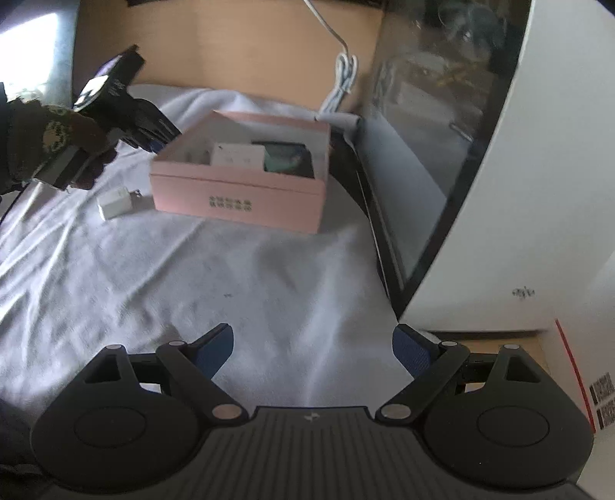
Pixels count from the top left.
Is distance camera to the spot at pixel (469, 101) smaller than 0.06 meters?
no
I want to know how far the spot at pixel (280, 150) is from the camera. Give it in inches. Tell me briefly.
The distance from the camera to the spot at pixel (280, 150) is 16 inches.
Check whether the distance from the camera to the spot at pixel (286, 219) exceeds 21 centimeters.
yes
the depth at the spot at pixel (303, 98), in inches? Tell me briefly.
The estimated depth of the spot at pixel (303, 98) from the camera is 19 inches.
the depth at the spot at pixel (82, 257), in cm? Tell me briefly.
From the lens, the spot at pixel (82, 257) is about 24 centimeters away.
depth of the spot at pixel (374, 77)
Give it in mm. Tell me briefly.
From where the picture was taken, the spot at pixel (374, 77) is about 389 millimeters away.
